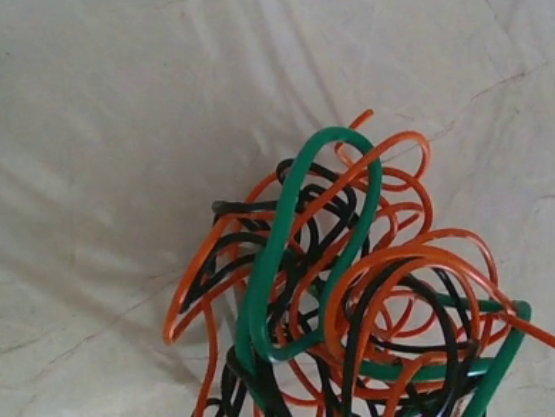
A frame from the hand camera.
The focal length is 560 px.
more remote of the spot at pixel (x=423, y=252) and the spot at pixel (x=380, y=227):
the spot at pixel (x=380, y=227)
deeper of the spot at pixel (x=248, y=165) and the spot at pixel (x=20, y=44):
the spot at pixel (x=248, y=165)
more distant: the spot at pixel (x=23, y=138) or the spot at pixel (x=330, y=59):
the spot at pixel (x=330, y=59)
the spot at pixel (x=96, y=108) distance from viewpoint:
11.4 centimetres
